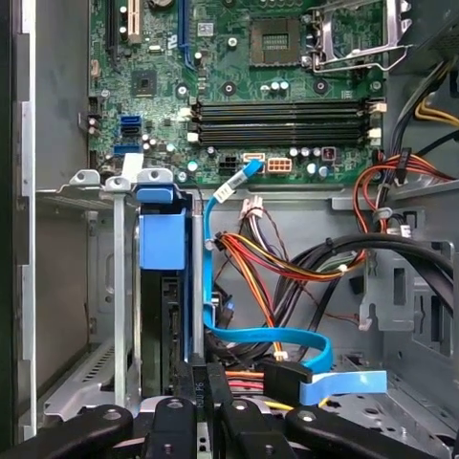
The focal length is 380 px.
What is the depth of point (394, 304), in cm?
26.8
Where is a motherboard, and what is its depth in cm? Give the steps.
Position in the image: (207, 86)
Edge pixels: (89, 93), (382, 93)
Apparent size = 382 - 89 = 293 px
Real size ≈ 24.7 cm
Depth = focal length × real size / apparent size = 380 × 24.7 / 293 = 32.0 cm
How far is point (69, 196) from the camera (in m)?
0.215
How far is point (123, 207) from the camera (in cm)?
18.8
